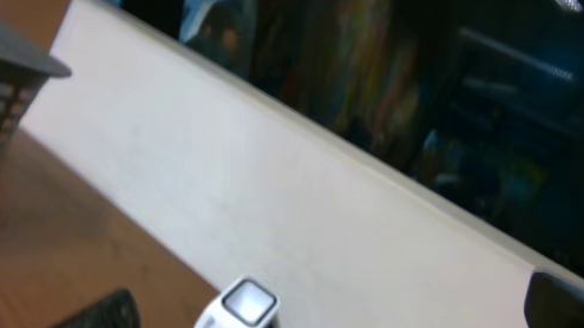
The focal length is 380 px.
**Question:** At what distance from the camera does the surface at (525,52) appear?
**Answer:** ~63.1cm

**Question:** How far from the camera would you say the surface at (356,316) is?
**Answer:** ~66.3cm

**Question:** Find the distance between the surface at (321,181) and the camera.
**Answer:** ~70.7cm

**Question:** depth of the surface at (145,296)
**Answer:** ~64.5cm

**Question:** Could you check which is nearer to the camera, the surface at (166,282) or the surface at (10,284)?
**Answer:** the surface at (10,284)

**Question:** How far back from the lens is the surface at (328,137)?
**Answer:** ~71.4cm

